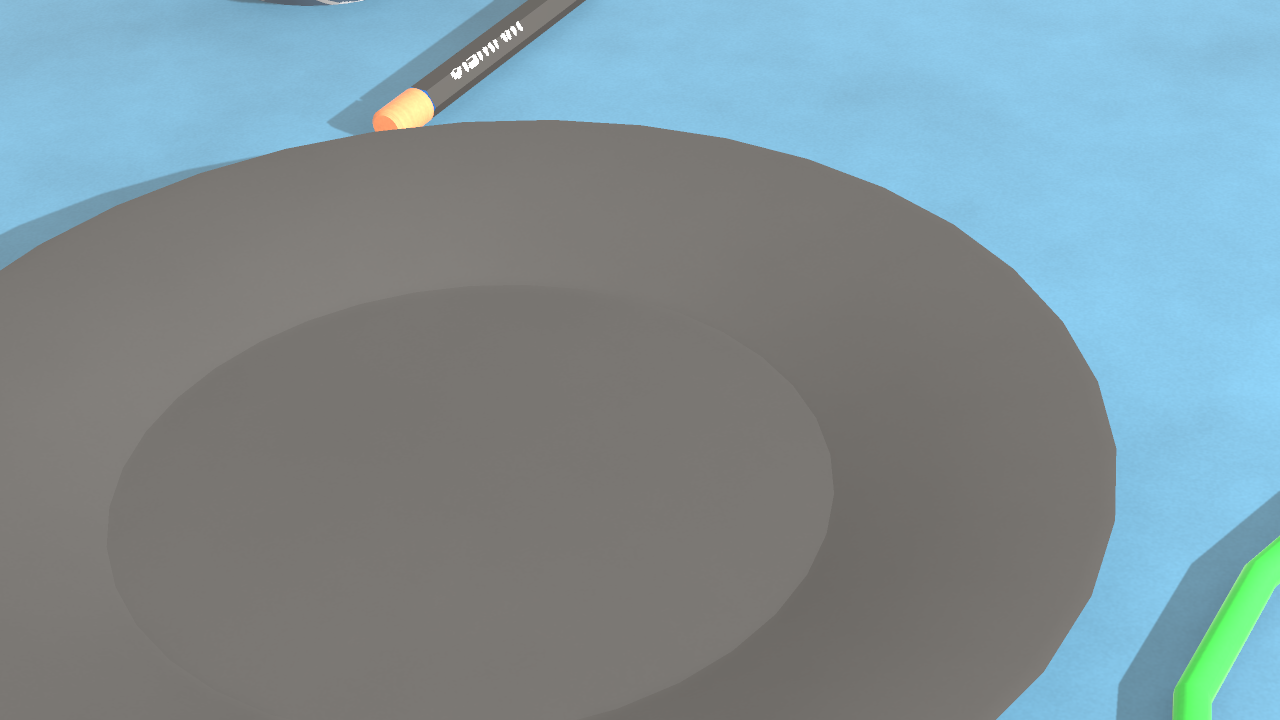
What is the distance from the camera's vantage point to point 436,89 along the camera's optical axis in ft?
1.746

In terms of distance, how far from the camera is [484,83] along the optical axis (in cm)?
55.1

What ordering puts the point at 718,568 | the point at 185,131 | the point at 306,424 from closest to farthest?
the point at 718,568, the point at 306,424, the point at 185,131

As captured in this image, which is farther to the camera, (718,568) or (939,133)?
(939,133)

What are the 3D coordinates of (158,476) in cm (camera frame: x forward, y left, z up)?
(41.3, 9.3, -2.2)

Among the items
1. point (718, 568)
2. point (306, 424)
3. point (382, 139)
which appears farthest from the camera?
point (382, 139)

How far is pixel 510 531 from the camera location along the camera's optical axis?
39.6 cm

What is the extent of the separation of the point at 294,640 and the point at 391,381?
7.8 cm

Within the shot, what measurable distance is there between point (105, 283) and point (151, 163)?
76 millimetres

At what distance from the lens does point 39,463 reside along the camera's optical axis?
41.0 centimetres

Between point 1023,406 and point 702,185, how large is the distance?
4.13 inches

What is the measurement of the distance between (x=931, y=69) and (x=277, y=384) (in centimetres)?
20.2

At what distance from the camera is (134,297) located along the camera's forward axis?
45.2 centimetres

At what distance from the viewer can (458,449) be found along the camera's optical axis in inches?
16.41

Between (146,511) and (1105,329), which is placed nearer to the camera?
(146,511)

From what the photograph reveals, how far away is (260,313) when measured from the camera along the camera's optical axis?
0.455m

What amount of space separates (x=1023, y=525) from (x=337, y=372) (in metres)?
0.146

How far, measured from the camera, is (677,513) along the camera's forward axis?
398mm

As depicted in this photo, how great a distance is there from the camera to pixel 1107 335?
1.469 feet

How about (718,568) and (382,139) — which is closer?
(718,568)

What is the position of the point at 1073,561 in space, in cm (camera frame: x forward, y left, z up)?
(36.4, -7.4, -3.4)

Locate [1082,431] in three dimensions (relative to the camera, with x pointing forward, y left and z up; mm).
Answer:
(394, -81, -13)

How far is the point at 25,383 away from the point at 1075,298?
0.718 ft
